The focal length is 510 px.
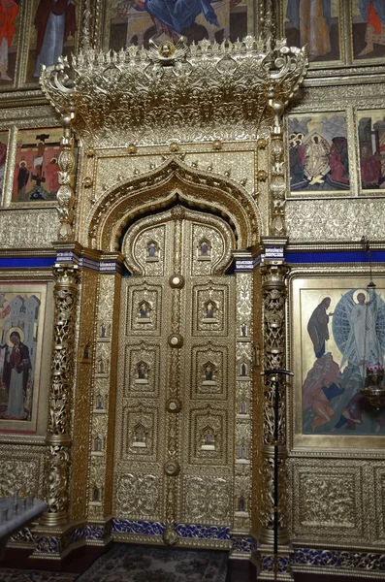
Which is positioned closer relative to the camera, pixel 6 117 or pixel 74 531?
pixel 74 531

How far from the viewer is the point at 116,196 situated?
27.1 ft

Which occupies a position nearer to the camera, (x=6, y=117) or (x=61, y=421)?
(x=61, y=421)

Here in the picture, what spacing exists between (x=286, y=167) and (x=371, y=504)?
4.92 m

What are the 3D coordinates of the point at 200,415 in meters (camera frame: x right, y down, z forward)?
(0.12, 1.93, 7.92)

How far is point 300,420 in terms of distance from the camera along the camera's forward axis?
711 centimetres

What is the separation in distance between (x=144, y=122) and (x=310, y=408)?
5124 mm

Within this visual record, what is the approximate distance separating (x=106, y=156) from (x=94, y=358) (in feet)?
10.7

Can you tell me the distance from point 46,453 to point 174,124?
5445 mm

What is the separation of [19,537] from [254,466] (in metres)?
3.48

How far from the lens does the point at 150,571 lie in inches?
260

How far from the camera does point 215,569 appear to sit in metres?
6.72

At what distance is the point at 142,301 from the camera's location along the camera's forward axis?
8.41 meters

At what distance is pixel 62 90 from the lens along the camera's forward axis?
8031mm

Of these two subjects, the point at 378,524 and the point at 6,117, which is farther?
the point at 6,117

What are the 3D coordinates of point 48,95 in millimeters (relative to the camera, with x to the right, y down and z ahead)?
(-2303, -3115, 8156)

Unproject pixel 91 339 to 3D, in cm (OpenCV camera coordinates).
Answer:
(-158, 77, 802)

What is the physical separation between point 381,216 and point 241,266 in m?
2.14

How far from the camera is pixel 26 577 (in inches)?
256

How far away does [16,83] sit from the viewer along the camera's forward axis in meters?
8.76

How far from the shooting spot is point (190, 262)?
27.7ft
